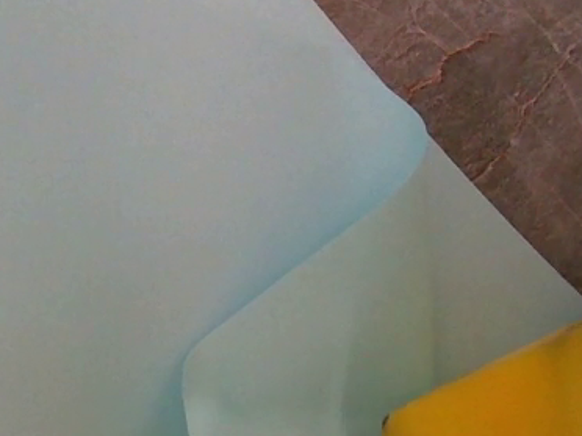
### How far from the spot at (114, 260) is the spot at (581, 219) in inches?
3.6

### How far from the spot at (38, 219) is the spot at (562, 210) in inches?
3.9

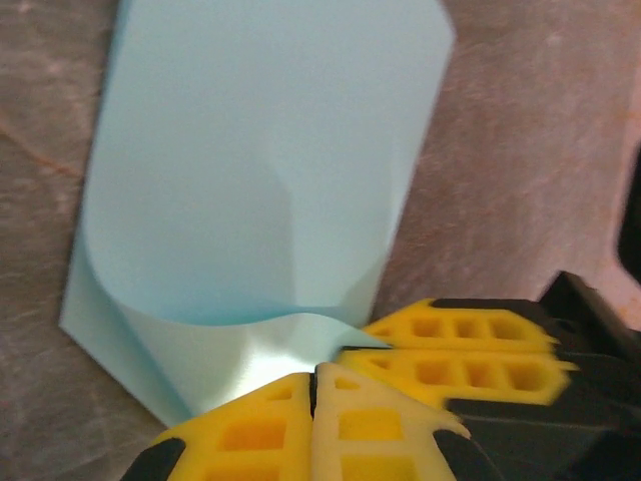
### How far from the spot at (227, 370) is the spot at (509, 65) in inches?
8.0

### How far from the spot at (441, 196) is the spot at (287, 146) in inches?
3.5

